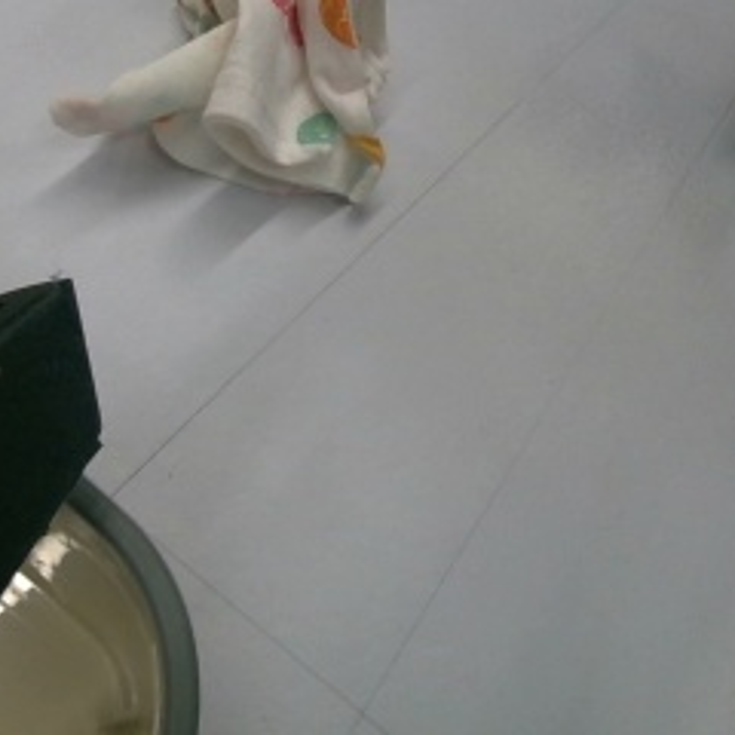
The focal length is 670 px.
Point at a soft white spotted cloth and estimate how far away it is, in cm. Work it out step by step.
Location: (255, 99)
Edges: (65, 101), (372, 101)
Apparent size = 372 − 65 = 307 px
Physical size ≈ 10.4 cm
Distance from the camera = focal length × physical size / apparent size = 670 × 10.4 / 307 = 22.7 cm
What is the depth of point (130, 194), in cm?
24.1
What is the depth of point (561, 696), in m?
0.199
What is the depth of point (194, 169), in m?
0.254
